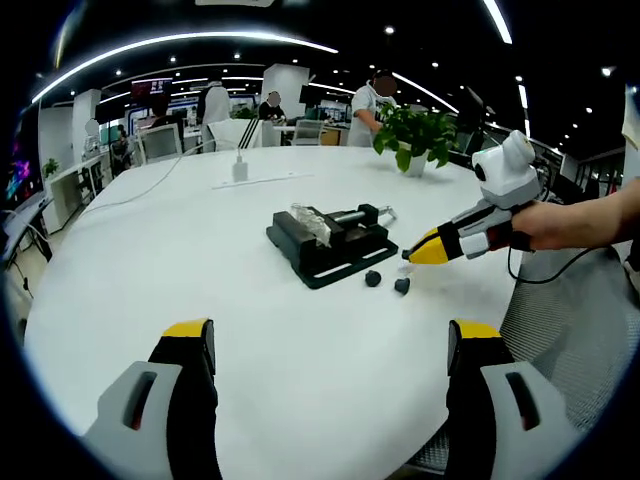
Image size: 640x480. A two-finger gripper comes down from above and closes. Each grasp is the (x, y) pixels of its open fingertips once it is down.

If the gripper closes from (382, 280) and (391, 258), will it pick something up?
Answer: No

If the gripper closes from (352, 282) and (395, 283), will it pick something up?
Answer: No

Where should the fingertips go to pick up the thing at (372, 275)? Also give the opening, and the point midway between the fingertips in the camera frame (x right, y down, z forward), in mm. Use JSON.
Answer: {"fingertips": [[360, 293], [373, 269]], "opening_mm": 49, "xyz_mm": [47, 54, 236]}

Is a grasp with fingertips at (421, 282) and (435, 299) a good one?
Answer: No

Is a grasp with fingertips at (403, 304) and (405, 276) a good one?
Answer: Yes

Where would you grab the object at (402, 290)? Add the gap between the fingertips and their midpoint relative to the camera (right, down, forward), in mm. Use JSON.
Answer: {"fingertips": [[396, 277], [408, 299]], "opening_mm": 36, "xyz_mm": [86, 63, 228]}

